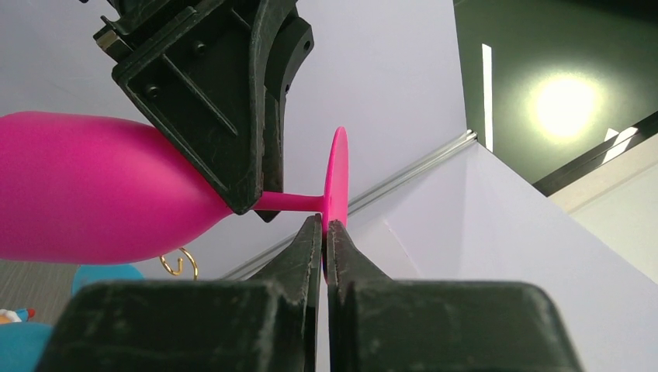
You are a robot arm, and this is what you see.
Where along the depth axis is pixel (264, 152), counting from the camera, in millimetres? 167
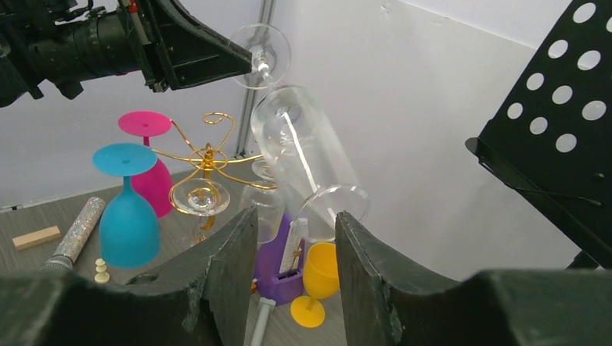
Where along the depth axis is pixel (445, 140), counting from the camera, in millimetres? 715
